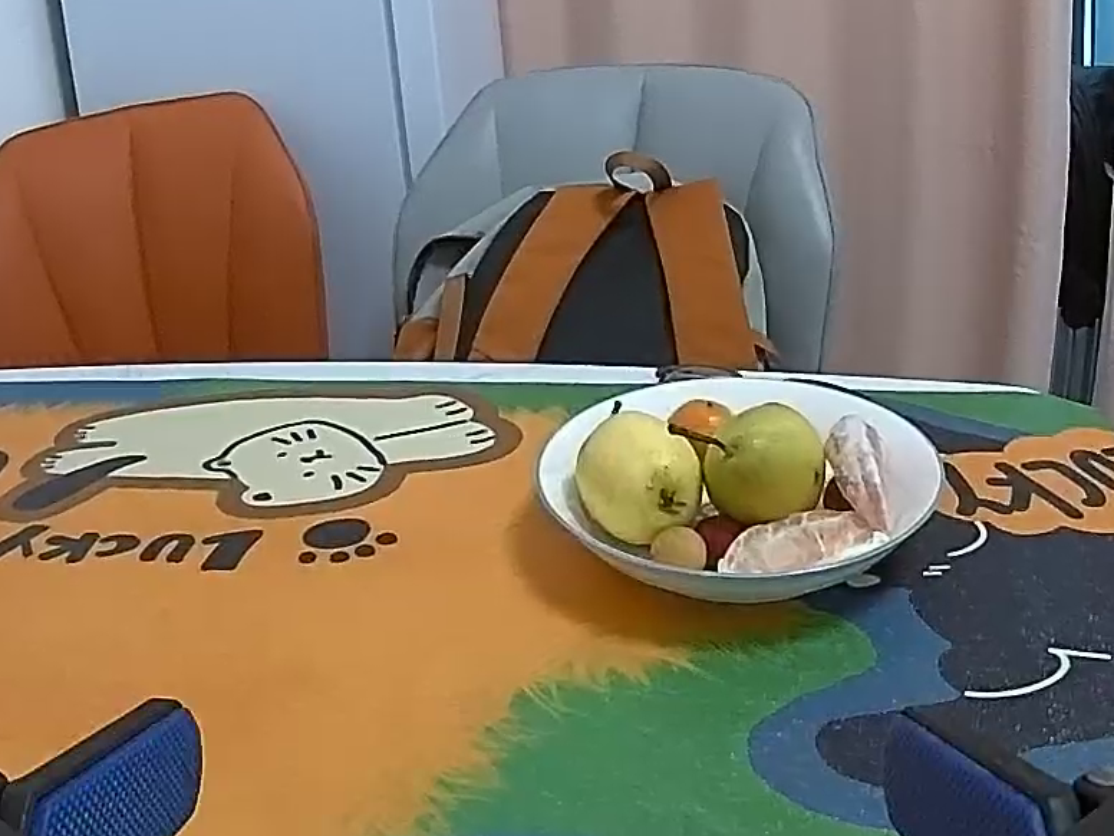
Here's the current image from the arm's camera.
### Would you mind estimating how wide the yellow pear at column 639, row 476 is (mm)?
59 mm.

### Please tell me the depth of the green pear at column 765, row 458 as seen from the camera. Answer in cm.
48.7 cm.

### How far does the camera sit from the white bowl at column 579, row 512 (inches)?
20.8 in.

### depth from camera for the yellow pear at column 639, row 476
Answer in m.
0.501 m.

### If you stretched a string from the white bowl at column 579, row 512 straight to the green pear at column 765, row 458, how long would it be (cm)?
9.8 cm.

